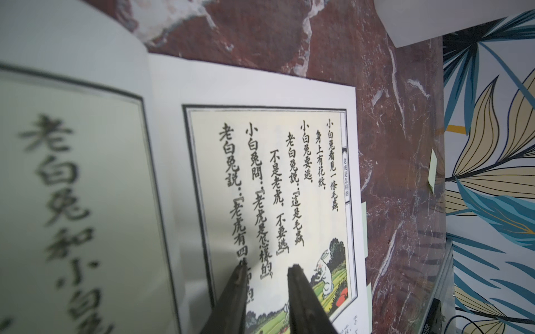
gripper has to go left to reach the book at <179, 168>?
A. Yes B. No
A
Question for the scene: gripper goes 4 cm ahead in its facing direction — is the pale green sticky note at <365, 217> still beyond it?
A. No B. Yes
B
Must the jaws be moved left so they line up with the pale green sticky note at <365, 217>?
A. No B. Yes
A
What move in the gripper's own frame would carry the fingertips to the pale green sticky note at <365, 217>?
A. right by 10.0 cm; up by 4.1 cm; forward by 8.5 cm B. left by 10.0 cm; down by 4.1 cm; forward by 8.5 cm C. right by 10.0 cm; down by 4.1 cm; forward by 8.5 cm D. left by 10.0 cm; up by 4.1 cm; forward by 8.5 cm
C
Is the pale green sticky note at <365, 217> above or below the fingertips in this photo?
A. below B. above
B
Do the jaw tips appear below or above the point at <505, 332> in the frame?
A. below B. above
B
